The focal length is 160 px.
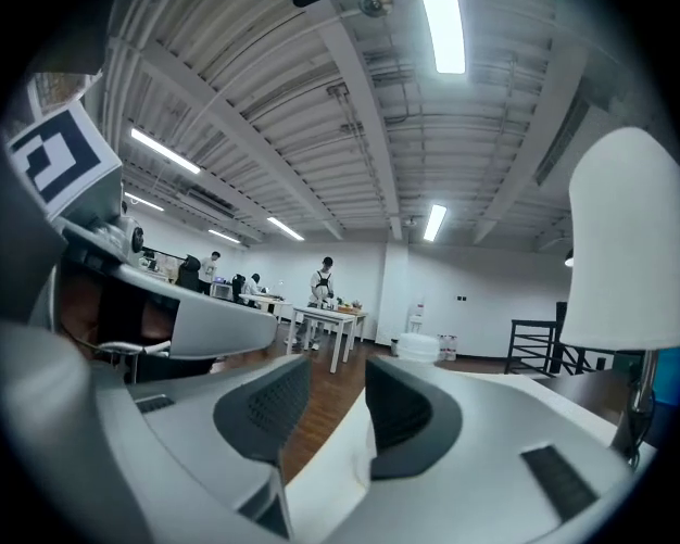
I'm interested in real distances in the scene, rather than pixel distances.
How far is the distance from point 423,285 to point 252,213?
4.332m

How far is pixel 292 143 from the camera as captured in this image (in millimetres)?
1902

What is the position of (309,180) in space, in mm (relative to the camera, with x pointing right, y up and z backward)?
(-553, 1639, -2689)

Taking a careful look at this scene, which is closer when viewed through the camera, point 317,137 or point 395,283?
point 317,137

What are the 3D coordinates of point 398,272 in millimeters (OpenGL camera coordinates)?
(1319, -1, -3604)

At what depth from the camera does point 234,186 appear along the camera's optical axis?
2927mm

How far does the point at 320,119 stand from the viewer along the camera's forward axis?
1512 mm

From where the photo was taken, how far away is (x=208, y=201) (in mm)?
3113

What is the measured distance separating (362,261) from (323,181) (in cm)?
214.1

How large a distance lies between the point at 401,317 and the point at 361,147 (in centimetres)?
324.5

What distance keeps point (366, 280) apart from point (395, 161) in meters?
2.684

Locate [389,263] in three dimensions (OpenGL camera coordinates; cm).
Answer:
(114.4, 20.1, -370.1)

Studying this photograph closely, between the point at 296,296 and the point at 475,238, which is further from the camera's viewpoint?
the point at 296,296

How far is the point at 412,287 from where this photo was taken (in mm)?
3488

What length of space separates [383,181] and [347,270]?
2.532m

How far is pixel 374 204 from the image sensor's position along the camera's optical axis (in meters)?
3.136

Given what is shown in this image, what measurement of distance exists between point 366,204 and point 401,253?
1.370m

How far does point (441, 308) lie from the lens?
10.423 feet

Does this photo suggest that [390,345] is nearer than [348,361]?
No

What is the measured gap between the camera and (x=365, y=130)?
134.4 cm

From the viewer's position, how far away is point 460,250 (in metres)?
3.231

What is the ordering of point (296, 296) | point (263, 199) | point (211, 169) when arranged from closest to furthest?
point (211, 169) → point (263, 199) → point (296, 296)

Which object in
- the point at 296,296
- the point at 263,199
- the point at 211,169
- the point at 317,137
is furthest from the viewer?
the point at 296,296
